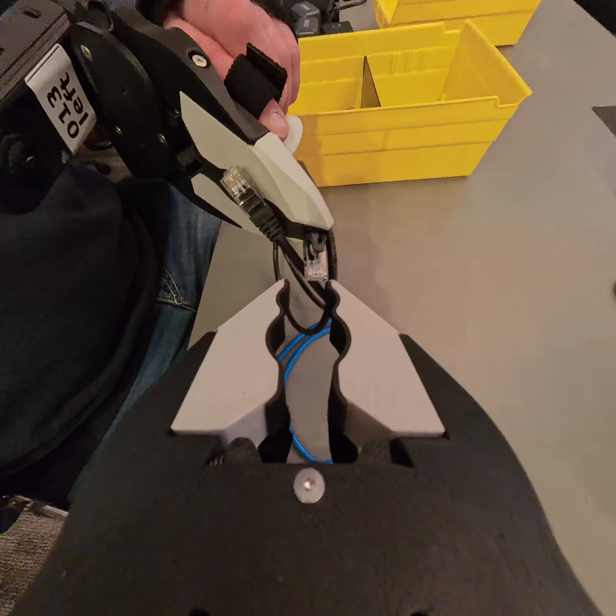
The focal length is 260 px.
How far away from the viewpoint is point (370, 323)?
0.327 feet

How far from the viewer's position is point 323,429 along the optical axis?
0.767 feet

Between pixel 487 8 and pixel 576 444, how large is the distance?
0.76m

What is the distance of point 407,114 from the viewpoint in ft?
0.93

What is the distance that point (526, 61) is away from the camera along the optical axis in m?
0.51

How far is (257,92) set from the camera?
0.12m

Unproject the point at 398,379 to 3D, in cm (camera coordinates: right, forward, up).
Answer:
(2.7, 7.7, -2.1)

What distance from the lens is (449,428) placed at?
0.06m

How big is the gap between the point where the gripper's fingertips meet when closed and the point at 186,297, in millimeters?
237

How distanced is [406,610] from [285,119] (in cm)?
18.1

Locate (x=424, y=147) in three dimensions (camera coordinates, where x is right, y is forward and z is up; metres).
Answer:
(0.144, 0.321, 0.200)

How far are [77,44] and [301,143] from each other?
0.748 feet

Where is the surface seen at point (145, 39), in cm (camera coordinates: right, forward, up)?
(-6.8, 10.7, 11.1)

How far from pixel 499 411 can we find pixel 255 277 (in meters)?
0.28

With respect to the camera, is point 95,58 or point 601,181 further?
point 601,181

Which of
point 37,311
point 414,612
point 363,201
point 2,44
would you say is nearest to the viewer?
point 414,612

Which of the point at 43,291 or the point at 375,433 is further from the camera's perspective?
the point at 43,291

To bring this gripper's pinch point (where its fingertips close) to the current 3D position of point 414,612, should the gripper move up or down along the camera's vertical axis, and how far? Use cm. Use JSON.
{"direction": "down", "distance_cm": 5.8}

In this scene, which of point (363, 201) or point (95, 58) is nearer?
point (95, 58)

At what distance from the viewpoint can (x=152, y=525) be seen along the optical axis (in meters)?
0.04

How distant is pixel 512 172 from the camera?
36.8cm

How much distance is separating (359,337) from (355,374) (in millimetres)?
18

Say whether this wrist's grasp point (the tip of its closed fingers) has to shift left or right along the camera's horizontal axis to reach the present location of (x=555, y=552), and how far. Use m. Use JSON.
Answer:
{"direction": "right", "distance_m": 0.043}

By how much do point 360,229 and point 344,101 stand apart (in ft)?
0.89

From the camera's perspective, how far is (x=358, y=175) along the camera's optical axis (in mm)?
358

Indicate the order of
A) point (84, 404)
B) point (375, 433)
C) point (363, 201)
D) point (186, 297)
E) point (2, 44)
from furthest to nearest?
point (363, 201) → point (186, 297) → point (84, 404) → point (2, 44) → point (375, 433)

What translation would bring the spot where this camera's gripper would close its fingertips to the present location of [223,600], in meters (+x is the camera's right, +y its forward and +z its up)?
(-0.013, -0.115, -0.057)
